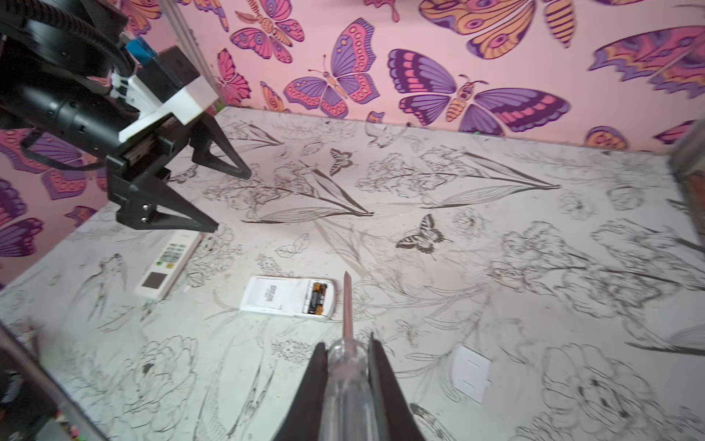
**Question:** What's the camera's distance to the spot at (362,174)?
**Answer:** 54.5 cm

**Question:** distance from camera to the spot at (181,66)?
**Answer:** 20.1 cm

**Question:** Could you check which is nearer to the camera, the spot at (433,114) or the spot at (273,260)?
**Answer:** The spot at (273,260)

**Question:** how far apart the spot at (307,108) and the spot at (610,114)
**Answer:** 70.1 cm

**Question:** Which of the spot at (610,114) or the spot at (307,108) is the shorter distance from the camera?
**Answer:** The spot at (610,114)

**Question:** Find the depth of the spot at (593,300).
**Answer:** 32.7 cm

